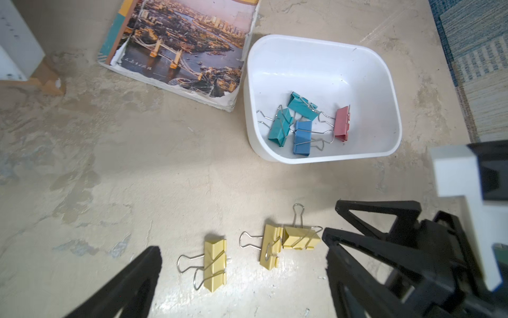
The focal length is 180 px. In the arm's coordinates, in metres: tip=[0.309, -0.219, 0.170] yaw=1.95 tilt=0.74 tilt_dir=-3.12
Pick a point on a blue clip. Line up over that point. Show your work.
Blue clip: at (299, 104)
Where the gripper would land: (211, 219)
Gap right in the image ~ 0.130 m
Gap up in the image ~ 0.162 m
Image right, in the arm's axes = (cos(yaw), sin(yaw)) = (cos(1.95), sin(1.95)) = (-0.370, 0.929)
Image up, in the arm's axes = (-sin(yaw), cos(yaw)) = (-0.929, -0.370)
Move = gap right * image right + gap up * image up = 0.130 * (-0.370, 0.929) + 0.162 * (-0.929, -0.370) = (-0.199, 0.061) m
Goal = tip + move = (0.309, -0.219) + (-0.199, 0.061) = (0.110, -0.158) m
Length of the move = sqrt((-0.199)**2 + 0.061**2) = 0.208 m
Lined up already (within 0.02 m)? 0.208 >= 0.02, so no
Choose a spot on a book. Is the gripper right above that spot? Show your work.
Book: at (177, 44)
Where the gripper would land: (211, 219)
Gap right in the image ~ -0.055 m
Gap up in the image ~ 0.220 m
Image right, in the arm's axes = (cos(yaw), sin(yaw)) = (cos(1.95), sin(1.95)) = (-0.370, 0.929)
Image up, in the arm's axes = (-sin(yaw), cos(yaw)) = (-0.929, -0.370)
Move = gap right * image right + gap up * image up = -0.055 * (-0.370, 0.929) + 0.220 * (-0.929, -0.370) = (-0.184, -0.132) m
Goal = tip + move = (0.309, -0.219) + (-0.184, -0.132) = (0.125, -0.351) m
Length of the move = sqrt((-0.184)**2 + (-0.132)**2) = 0.226 m
Lined up (within 0.02 m)? 0.226 >= 0.02, so no
